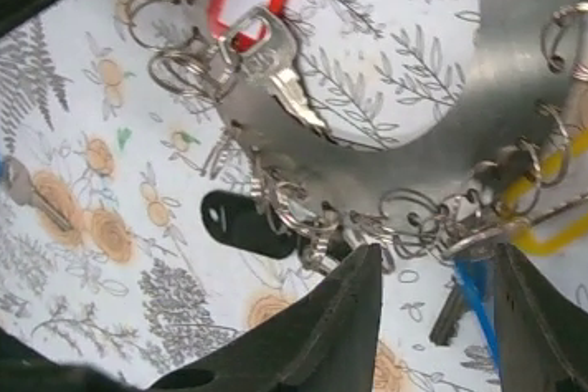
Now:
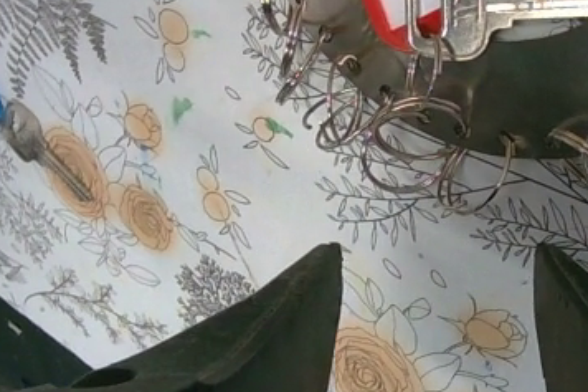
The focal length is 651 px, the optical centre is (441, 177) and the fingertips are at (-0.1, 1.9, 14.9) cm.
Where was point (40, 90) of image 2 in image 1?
[26, 143]
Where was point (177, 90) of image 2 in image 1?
[119, 122]
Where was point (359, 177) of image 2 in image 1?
[247, 166]
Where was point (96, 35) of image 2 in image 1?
[60, 90]
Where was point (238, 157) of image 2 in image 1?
[167, 168]
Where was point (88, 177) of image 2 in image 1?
[66, 210]
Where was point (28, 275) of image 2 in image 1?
[32, 309]
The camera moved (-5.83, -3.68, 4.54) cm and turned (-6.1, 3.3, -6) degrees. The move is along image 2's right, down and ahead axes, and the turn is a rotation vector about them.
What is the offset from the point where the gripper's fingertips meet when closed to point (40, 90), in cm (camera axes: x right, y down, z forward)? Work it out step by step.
Match in image 1: (26, 143)
Lens distortion: small
With the camera's turn undone = (26, 143) rotated by (6.1, -3.3, 6) degrees = (-26, 22)
Parallax in y = 22 - 90 = -68 px
Pixels from centre = 22 - 177 = -155 px
Depth = (focal length * move down - pixels from centre * move ahead) / parallax = (651 * (-3.68) - (-155) * 4.54) / (-68) = (-2395.68 - (-703.7)) / (-68) = -1691.98 / (-68) = 24.9 cm
Right of the camera: about -15.5 cm
Down from the camera: about -3.4 cm
From the fingertips = (right, down, depth) - fingertips = (-15.5, -3.4, 24.9) - (-0.1, 1.9, 14.9) = (-15.4, -5.3, 10.0) cm
Between the fingers? no
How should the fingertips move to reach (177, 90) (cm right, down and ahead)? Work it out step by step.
Match in image 1: (119, 122)
Lens distortion: small
With the camera's turn undone = (119, 122) rotated by (6.1, -3.3, 6) degrees = (76, 11)
Parallax in x = 76 - 177 = -101 px
Pixels from centre = 76 - 441 = -365 px
Depth = (focal length * move right - pixels from centre * move ahead) / parallax = (651 * (-5.83) - (-365) * 4.54) / (-101) = (-3795.33 - (-1657.1)) / (-101) = -2138.23 / (-101) = 21.2 cm
Right of the camera = (x - centre x) * depth / focal length = (177 - 441) * 21.2 / 651 = -8.6 cm
Down from the camera = (y - centre y) * depth / focal length = (90 - 177) * 21.2 / 651 = -2.8 cm
From the fingertips = (right, down, depth) - fingertips = (-8.6, -2.8, 21.2) - (-0.1, 1.9, 14.9) = (-8.5, -4.7, 6.3) cm
Between the fingers? no
